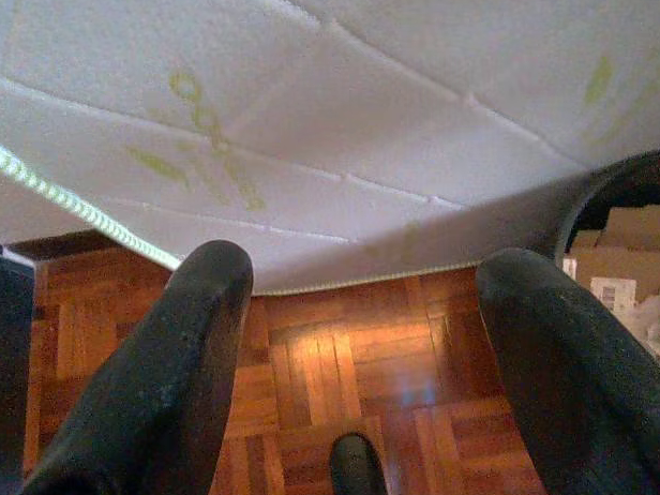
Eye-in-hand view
Question: What distance is the spot at (347, 363) from the camera at? I need it in cm.
Answer: 68.2 cm

Question: Estimate depth: the spot at (508, 317). I need it in cm.
Answer: 8.7 cm

Question: What's the z-distance of the floor at (354, 363) from the camera? I need it in cm.
Answer: 68.1 cm

Question: Could you estimate how far the spot at (420, 150) is from the camera? I need it in cm.
Answer: 31.6 cm

Question: Say the depth of the spot at (574, 114). I need it in cm.
Answer: 29.8 cm

Question: Does the gap between the lens and the spot at (504, 207) exceed 70 cm? Reply YES or NO.
Answer: NO

Question: i need the depth for the spot at (534, 99)
I need it in cm.
Answer: 27.2 cm

Question: Straight-line distance, the spot at (629, 411) to the spot at (508, 317)? I need it in cm.
Answer: 3.1 cm

